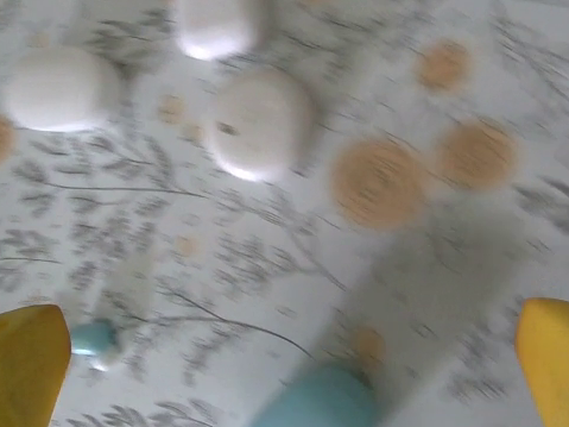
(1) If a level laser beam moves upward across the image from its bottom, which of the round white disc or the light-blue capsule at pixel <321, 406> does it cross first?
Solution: the light-blue capsule
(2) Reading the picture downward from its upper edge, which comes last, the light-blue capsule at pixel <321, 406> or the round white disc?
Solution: the light-blue capsule
